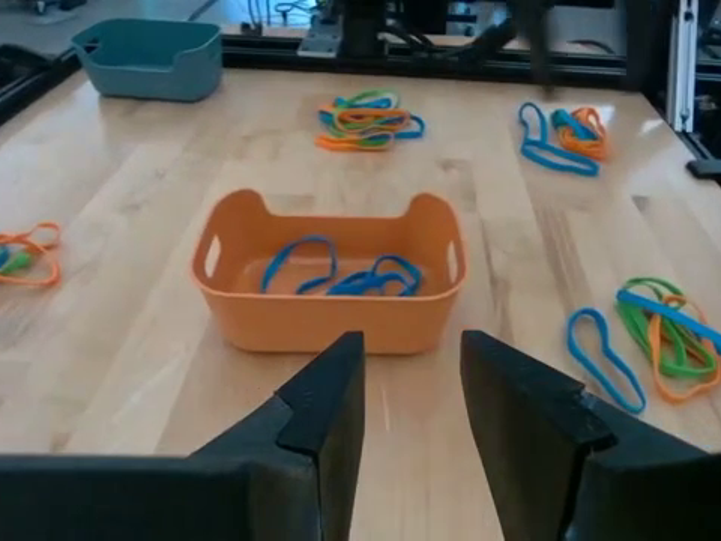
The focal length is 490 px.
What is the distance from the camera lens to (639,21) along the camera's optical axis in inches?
9.06

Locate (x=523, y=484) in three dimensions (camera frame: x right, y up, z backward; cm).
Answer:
(2.5, -3.3, -7.3)

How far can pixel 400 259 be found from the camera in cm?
34.5

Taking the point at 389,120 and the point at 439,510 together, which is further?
the point at 389,120

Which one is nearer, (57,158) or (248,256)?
(248,256)

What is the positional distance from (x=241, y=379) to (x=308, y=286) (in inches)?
3.13

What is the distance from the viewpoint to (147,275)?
345 mm

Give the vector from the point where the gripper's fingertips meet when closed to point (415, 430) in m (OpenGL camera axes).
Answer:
(0.018, -0.066, -0.150)

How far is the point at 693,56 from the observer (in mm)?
538

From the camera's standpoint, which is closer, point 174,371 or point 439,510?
point 439,510

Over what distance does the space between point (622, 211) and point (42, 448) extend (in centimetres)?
44.5

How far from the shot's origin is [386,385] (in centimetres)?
28.0

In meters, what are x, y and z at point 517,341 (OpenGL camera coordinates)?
(0.099, -0.045, -0.306)

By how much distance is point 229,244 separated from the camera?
0.319 metres

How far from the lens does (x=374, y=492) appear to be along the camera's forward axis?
235 mm

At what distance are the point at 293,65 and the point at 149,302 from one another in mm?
421

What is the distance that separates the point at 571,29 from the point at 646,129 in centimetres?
31.3

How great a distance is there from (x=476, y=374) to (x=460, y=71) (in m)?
0.603

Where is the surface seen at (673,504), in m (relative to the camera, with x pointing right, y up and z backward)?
(0.028, -0.021, -0.042)

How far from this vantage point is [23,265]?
0.347 metres

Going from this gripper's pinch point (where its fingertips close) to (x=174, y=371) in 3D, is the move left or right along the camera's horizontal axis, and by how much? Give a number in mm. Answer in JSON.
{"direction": "left", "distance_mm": 120}

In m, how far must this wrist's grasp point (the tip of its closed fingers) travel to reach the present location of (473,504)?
0.159

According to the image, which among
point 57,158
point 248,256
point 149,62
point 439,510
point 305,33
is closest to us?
point 439,510

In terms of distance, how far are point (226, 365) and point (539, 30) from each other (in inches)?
9.50

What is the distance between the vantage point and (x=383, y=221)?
0.336 meters

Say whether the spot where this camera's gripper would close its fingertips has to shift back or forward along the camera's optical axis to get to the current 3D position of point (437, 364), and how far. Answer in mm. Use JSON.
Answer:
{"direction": "forward", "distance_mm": 183}

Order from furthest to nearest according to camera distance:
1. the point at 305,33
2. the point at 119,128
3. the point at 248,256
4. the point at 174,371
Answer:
the point at 305,33 → the point at 119,128 → the point at 248,256 → the point at 174,371
